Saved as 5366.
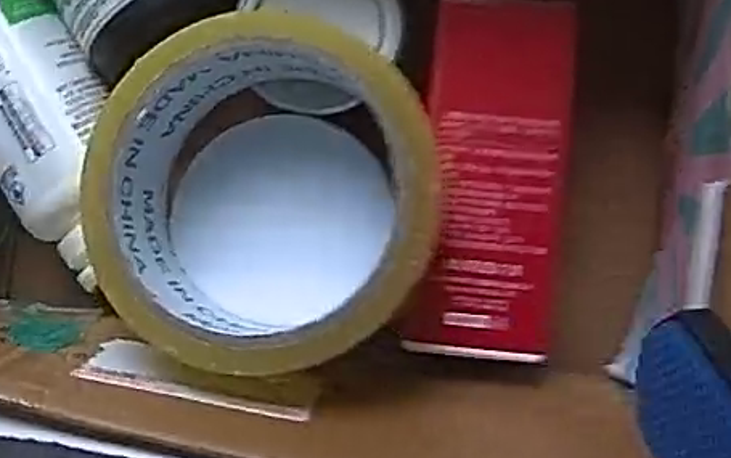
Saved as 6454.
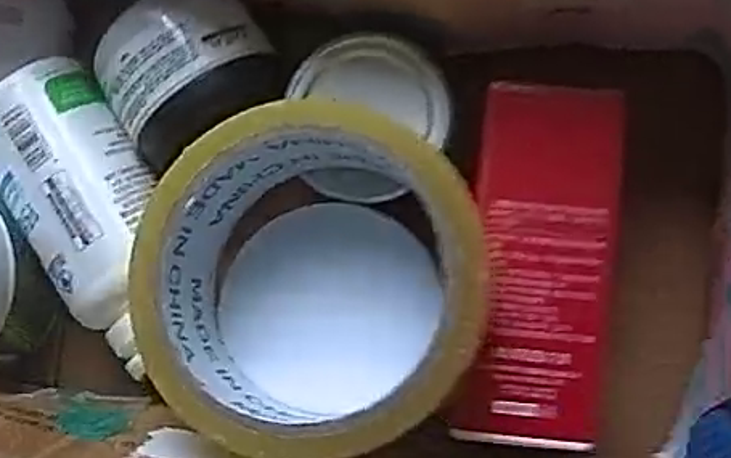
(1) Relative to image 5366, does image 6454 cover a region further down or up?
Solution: up
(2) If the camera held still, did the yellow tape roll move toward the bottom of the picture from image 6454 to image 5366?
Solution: no
